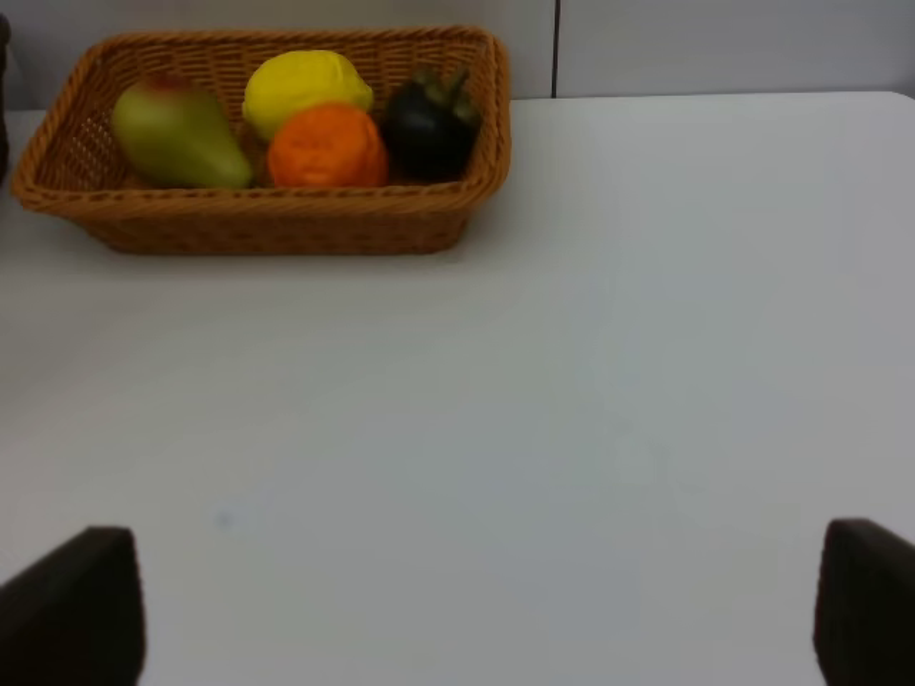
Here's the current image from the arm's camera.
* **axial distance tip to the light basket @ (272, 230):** 41.1 centimetres
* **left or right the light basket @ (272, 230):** left
